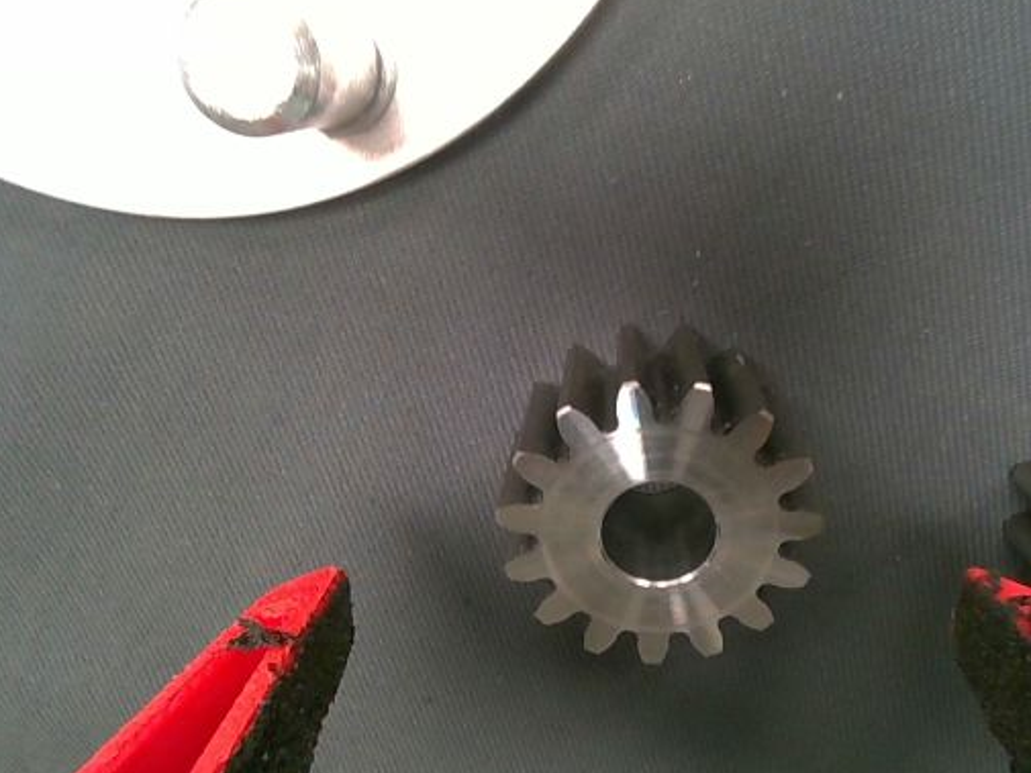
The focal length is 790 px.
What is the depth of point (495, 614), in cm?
13.7
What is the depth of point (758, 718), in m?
0.143
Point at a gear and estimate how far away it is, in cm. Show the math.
Location: (646, 488)
Opposite edges: (518, 580), (772, 425)
Apparent span = sqrt((772 - 518)^2 + (580 - 425)^2) = 298 px
Physical span ≈ 4.1 cm
Distance from the camera = focal length * physical span / apparent span = 790 * 4.1 / 298 = 10.9 cm
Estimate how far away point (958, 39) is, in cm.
10.7
